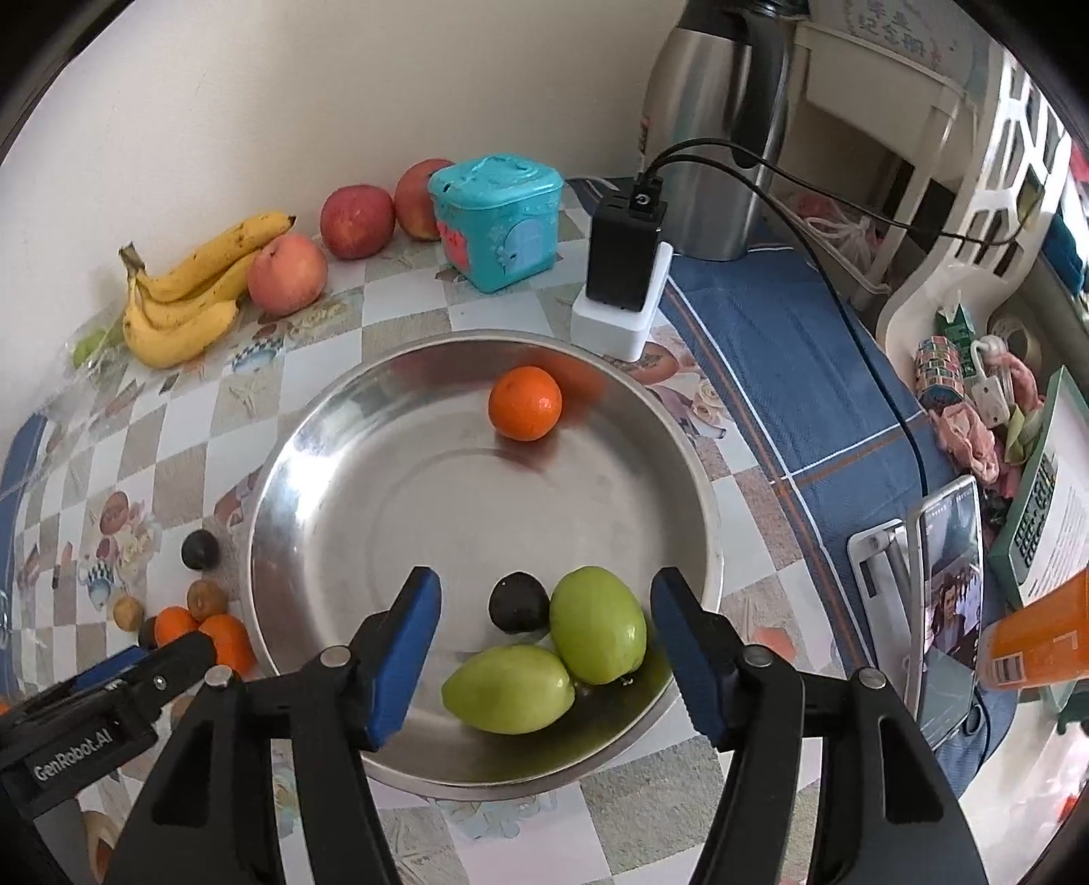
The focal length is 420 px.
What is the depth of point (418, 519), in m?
0.21
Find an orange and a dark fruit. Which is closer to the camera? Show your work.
Orange: pixel (523, 404), depth ≈ 20.8 cm
Dark fruit: pixel (519, 600), depth ≈ 17.4 cm
Depths: 17.4 < 20.8
Closer to the camera: dark fruit
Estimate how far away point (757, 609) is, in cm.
18.7
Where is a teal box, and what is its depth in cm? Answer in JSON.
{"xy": [497, 207], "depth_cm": 22.7}
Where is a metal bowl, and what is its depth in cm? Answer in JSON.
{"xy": [395, 474], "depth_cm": 22.5}
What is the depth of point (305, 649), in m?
0.17
